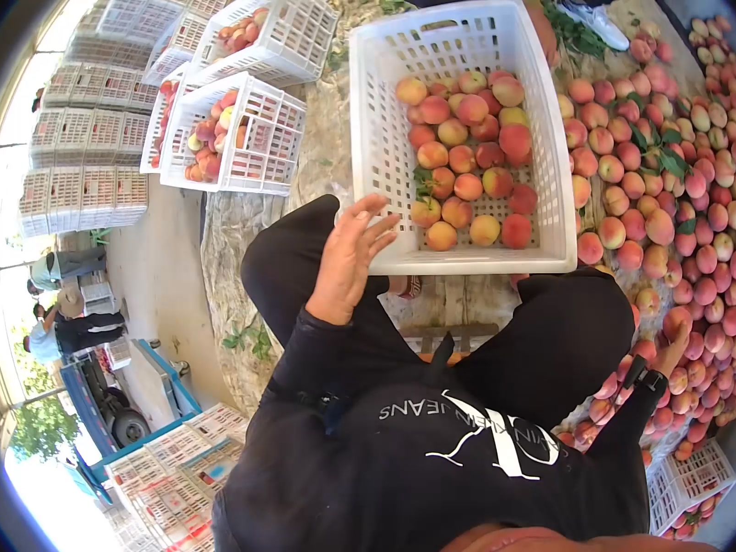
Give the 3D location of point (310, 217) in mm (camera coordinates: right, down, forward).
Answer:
(-87, -88, 414)

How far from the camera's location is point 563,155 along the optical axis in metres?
0.301

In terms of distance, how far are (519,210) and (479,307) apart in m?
0.269

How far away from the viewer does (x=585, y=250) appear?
0.496 meters

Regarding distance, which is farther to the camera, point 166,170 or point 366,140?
point 166,170

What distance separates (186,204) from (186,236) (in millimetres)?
174

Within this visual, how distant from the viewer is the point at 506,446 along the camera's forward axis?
21.0cm

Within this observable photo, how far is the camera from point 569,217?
0.315 meters

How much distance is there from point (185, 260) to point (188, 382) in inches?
32.77

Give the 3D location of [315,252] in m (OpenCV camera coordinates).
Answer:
(-0.072, -0.031, 0.377)

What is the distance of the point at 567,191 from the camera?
12.18 inches

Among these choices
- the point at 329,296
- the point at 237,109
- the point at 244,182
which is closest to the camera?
the point at 329,296

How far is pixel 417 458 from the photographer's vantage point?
195 millimetres

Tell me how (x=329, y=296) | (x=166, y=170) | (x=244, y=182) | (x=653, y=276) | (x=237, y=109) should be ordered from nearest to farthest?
(x=329, y=296) → (x=653, y=276) → (x=237, y=109) → (x=244, y=182) → (x=166, y=170)

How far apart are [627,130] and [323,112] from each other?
2.961 ft

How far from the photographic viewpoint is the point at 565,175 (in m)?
0.307

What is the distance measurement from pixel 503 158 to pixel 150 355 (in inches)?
80.13

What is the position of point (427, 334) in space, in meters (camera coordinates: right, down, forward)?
(0.157, 0.156, 0.732)

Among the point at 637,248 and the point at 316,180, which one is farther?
the point at 316,180

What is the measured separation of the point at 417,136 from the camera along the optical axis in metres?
0.623

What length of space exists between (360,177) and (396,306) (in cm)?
42.5

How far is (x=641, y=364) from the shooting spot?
1.049 ft

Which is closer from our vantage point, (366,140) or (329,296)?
(329,296)
